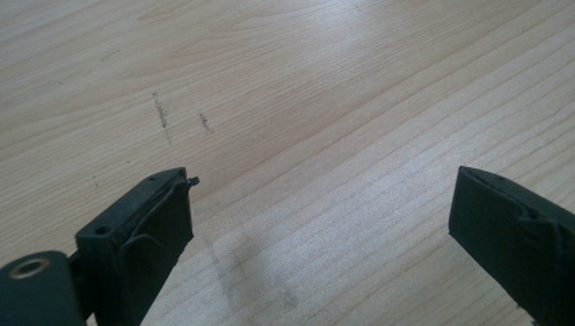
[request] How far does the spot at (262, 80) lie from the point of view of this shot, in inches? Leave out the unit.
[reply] 6.7
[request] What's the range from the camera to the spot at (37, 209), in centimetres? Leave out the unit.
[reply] 14.9
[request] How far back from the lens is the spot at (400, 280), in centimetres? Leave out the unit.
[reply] 11.4
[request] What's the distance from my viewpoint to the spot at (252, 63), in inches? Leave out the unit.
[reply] 7.1
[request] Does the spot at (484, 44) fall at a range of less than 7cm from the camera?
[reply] No
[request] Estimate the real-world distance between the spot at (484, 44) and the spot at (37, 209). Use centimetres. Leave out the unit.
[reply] 25.6
